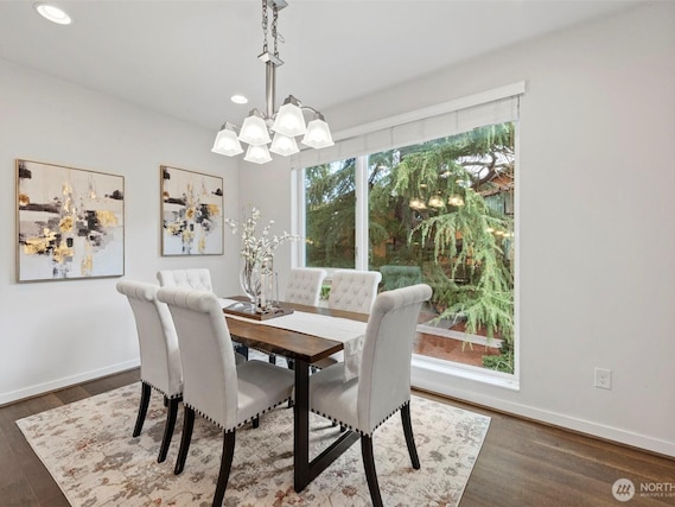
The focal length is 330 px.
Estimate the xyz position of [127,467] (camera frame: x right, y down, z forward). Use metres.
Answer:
(-1.15, 1.17, 1.81)

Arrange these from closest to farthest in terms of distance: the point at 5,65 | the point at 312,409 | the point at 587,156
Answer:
the point at 312,409
the point at 587,156
the point at 5,65

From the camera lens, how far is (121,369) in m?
3.24

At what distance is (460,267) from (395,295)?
1577 mm

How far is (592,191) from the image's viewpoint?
208 cm

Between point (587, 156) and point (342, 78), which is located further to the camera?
point (342, 78)

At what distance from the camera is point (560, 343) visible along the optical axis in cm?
219

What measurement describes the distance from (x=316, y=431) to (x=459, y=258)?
1.73 m

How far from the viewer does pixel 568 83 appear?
7.06 ft

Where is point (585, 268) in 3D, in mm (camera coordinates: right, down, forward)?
(1607, 100, 2103)

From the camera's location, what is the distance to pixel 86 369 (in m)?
3.01

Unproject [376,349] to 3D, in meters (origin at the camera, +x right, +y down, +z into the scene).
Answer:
(0.17, 0.43, 1.45)

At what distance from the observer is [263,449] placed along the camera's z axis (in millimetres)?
1969

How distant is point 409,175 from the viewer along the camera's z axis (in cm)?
303

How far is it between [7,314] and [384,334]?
9.92 ft

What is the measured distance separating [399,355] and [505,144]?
189 cm

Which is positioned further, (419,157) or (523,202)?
(419,157)

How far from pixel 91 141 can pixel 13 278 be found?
1.33 metres

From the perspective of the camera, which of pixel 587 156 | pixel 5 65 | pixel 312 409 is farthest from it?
pixel 5 65

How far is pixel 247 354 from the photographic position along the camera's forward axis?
2.74 meters

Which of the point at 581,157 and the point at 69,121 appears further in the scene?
the point at 69,121

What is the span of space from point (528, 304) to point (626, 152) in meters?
1.11

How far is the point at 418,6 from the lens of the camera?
197 cm
